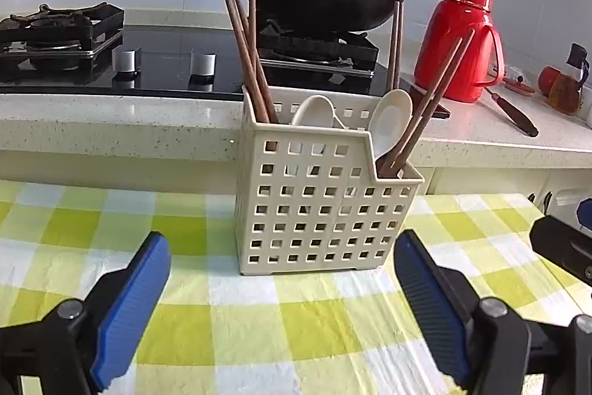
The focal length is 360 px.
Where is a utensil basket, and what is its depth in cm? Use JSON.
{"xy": [314, 207], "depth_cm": 27.3}
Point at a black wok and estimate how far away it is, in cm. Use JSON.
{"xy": [311, 6], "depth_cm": 50.2}
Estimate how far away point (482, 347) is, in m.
0.062
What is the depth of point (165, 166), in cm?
37.3
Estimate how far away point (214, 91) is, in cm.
41.1
